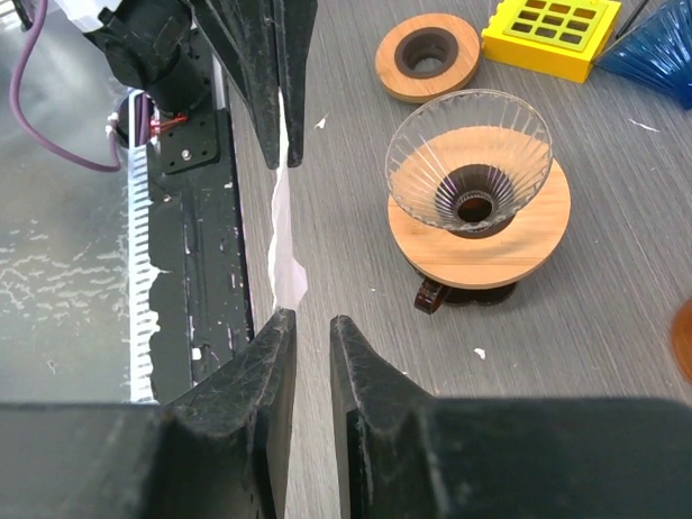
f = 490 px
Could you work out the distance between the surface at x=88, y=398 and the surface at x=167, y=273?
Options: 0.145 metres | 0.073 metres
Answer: 0.145 metres
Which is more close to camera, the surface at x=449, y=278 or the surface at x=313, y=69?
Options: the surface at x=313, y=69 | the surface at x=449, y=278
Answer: the surface at x=449, y=278
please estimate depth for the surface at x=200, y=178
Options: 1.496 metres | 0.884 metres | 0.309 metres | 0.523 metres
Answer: 0.523 metres
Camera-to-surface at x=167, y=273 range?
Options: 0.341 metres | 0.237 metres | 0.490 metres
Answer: 0.490 metres
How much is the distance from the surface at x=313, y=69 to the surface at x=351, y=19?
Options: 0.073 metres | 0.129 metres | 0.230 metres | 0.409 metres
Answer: 0.073 metres
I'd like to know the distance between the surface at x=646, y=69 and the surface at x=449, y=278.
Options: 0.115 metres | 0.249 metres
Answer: 0.249 metres
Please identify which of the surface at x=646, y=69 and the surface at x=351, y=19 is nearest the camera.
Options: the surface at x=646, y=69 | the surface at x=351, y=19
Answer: the surface at x=646, y=69
